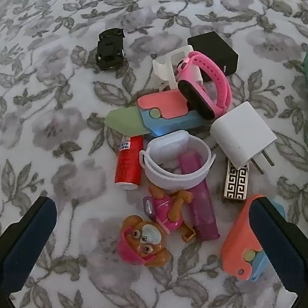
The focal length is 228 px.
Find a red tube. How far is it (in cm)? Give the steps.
Location: (129, 162)
Opposite edges: (127, 189), (131, 137)
Span in pixels = sqrt((131 - 127)**2 + (189 - 137)**2) = 52 px
True span ~ 4.8 cm
Depth = focal length * true span / span in pixels = 228 * 4.8 / 52 = 21.0 cm
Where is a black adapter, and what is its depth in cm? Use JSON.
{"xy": [213, 51], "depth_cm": 22.6}
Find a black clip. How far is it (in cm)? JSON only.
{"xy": [110, 49], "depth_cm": 26.1}
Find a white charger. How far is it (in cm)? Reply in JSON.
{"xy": [243, 138], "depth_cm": 16.8}
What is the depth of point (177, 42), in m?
0.279
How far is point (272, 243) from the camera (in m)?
0.080
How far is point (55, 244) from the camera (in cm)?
19.7
